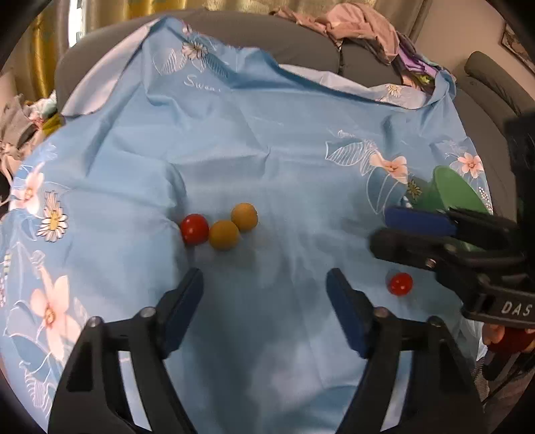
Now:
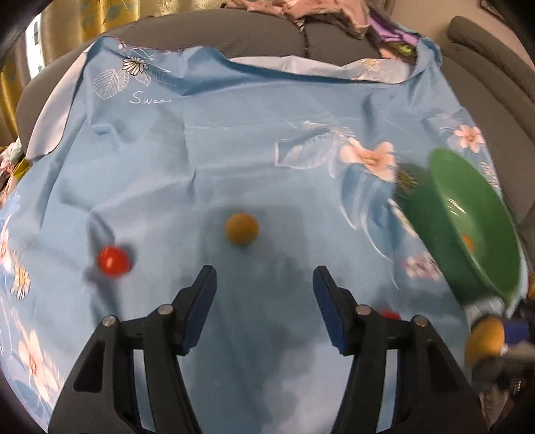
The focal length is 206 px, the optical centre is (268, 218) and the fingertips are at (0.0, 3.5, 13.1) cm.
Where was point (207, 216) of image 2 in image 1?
[273, 187]
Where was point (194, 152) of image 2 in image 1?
[259, 136]
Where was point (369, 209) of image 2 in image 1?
[387, 202]
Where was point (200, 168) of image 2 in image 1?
[272, 148]
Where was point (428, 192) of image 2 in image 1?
[432, 198]
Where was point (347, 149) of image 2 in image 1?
[374, 156]
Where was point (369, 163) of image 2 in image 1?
[389, 170]
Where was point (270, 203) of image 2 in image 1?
[320, 185]
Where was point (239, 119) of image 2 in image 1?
[288, 119]
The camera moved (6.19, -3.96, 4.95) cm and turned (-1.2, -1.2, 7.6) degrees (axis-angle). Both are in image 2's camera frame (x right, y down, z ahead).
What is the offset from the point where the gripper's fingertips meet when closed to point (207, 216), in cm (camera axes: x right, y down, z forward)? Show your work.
In image 1: (273, 187)
Lens distortion: small
With the camera's turn undone = (273, 187) rotated by (1.2, 1.2, -7.6) degrees = (273, 182)
Shift in x = 273 - 207 = 66 px
Pixels from centre = 273 - 268 = 5 px
Depth = (focal length × move right - pixels from centre × move ahead) / shift = (206 × 6.19 - 5 × 4.95) / 66 = (1275.14 - 24.75) / 66 = 1250.39 / 66 = 18.9 cm
Right of the camera = (x - centre x) × depth / focal length = (207 - 268) × 18.9 / 206 = -5.6 cm
Down from the camera = (y - centre y) × depth / focal length = (216 - 218) × 18.9 / 206 = -0.2 cm
Offset = (right, down, depth) - fingertips = (-5.6, -0.2, 18.9) - (0.0, 3.5, 13.1) = (-5.6, -3.7, 5.8) cm
If I closed now, would that point be between the fingertips? no
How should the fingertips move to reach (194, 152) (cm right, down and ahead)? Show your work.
In image 1: (259, 136)
Lens distortion: too large to triangulate
Depth ≈ 20.8 cm
Right of the camera ≈ -8.2 cm
Down from the camera ≈ -7.3 cm
Offset = (right, down, depth) - fingertips = (-8.2, -7.3, 20.8) - (0.0, 3.5, 13.1) = (-8.2, -10.8, 7.7) cm
If I closed now, would that point be between the fingertips? no
